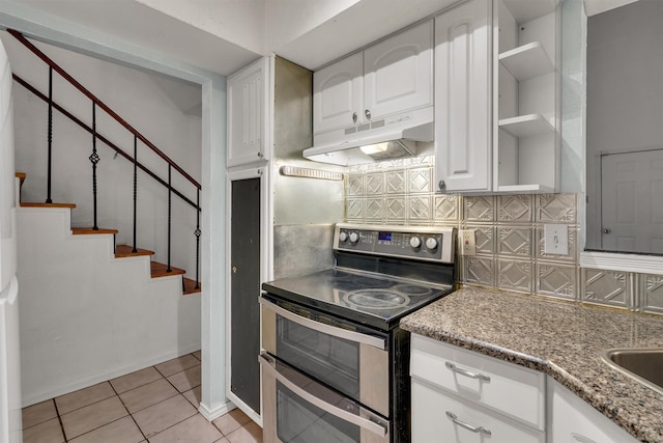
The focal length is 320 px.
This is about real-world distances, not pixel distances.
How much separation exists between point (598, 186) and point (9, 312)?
2293mm

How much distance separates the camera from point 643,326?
1.06 metres

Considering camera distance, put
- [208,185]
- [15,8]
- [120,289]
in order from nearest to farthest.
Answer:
[15,8] → [208,185] → [120,289]

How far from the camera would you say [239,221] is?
6.33 feet

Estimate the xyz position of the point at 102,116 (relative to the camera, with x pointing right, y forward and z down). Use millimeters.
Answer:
(-2184, 3027, -996)

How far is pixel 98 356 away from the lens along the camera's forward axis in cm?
243

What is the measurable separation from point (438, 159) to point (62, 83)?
332 cm

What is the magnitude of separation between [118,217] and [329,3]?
2.80m

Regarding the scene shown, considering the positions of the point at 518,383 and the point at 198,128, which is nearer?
the point at 518,383

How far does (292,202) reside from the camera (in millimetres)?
1819

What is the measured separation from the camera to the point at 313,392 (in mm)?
1386

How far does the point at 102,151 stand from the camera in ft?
9.84

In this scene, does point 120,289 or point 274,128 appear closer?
point 274,128

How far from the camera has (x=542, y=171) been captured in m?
1.36

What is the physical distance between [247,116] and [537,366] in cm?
176

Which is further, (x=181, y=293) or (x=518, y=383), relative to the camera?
(x=181, y=293)

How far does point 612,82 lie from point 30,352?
3738 millimetres

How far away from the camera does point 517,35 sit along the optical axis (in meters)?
1.41

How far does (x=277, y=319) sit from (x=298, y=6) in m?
1.54

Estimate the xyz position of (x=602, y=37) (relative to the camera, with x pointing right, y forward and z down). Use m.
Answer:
(1.19, 1.40, -0.81)

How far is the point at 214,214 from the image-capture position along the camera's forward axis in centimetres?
200

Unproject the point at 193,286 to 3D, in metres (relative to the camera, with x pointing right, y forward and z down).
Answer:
(-1.35, 3.11, 0.64)

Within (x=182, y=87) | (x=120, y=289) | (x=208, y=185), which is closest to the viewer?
(x=208, y=185)
